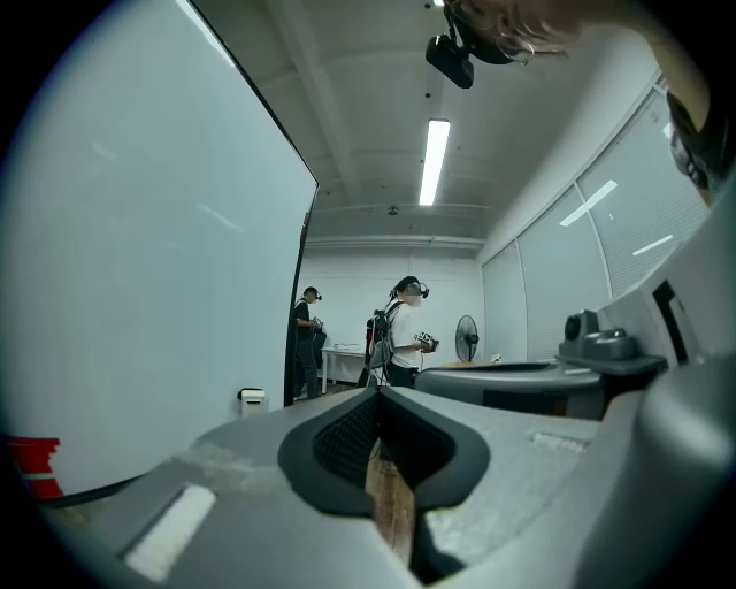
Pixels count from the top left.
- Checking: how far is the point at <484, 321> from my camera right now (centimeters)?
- around 286.8 centimeters
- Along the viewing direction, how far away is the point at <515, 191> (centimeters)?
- around 186.6 centimeters
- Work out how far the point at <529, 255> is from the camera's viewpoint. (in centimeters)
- around 172.6 centimeters
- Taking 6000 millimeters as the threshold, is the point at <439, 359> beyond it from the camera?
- no
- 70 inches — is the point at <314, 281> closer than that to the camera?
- no
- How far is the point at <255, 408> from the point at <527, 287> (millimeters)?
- around 2746 millimeters
